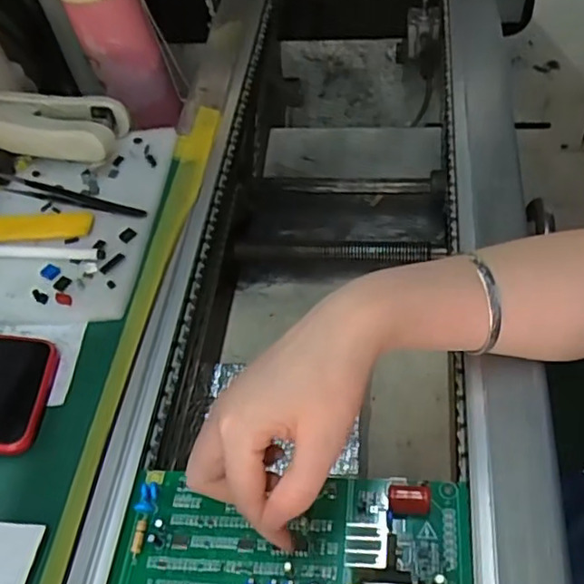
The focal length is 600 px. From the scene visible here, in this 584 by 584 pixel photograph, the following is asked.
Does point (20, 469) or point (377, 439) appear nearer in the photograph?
point (20, 469)

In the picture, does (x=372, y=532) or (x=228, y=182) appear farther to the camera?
(x=228, y=182)

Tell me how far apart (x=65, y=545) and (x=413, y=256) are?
34.6 centimetres

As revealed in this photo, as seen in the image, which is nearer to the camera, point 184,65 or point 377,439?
point 377,439

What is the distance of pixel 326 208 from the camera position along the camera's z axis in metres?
0.613

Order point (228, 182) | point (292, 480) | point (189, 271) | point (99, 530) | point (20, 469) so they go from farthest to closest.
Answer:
point (228, 182), point (189, 271), point (20, 469), point (99, 530), point (292, 480)

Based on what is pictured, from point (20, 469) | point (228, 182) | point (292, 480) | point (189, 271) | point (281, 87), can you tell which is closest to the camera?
point (292, 480)

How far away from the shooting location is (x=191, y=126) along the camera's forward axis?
0.530 m

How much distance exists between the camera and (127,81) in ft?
1.931

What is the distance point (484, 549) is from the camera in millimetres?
292

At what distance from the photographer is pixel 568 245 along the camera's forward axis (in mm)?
342

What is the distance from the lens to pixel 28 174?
1.650 ft

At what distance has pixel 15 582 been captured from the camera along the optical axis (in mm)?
300

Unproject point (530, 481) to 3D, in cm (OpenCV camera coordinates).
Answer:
(12.8, 10.2, 30.8)

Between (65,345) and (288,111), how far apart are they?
1.358 ft

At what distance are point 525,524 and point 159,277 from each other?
0.929 ft

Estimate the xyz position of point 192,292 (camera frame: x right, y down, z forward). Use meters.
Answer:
(-0.070, 0.001, 0.436)

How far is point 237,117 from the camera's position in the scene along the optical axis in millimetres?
549

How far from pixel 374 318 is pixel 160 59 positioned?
41.8 centimetres

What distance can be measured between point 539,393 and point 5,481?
31.2cm

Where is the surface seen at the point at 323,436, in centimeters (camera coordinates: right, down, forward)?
(1.5, 6.8, 27.5)

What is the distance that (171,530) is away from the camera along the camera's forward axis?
12.82 inches

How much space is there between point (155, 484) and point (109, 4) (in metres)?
0.406
